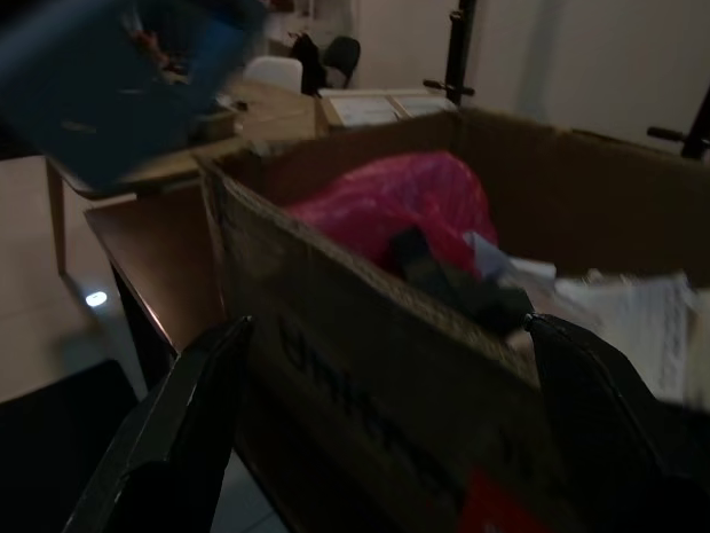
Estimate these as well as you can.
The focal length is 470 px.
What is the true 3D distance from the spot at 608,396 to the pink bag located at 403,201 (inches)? 9.6 inches.
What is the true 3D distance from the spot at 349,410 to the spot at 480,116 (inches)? 12.9 inches.
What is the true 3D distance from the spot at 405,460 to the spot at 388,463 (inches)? 0.7 inches.
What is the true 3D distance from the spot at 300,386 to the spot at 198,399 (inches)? 7.9 inches.
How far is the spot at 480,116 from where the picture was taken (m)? 0.446 metres.
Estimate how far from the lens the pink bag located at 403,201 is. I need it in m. 0.311 metres.
